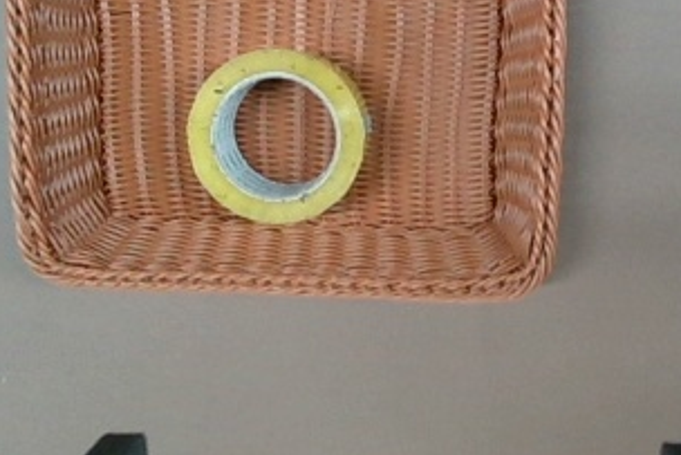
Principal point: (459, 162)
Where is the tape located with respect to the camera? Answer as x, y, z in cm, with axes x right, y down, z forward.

(-16.1, -1.6, 55.9)

